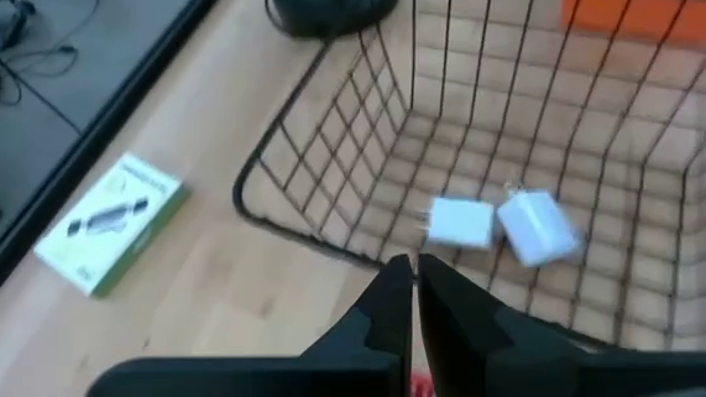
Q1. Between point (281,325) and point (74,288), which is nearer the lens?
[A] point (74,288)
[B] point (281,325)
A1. B

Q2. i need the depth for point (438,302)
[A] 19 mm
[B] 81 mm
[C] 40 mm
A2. B

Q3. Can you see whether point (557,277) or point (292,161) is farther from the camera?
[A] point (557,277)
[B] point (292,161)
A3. B

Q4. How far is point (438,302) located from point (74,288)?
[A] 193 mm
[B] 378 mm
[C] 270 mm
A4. B

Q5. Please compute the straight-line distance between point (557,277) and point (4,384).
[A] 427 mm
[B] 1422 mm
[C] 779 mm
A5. A

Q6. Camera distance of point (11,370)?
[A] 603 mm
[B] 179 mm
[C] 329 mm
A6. C

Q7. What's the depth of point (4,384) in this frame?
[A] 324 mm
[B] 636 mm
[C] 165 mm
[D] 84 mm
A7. A

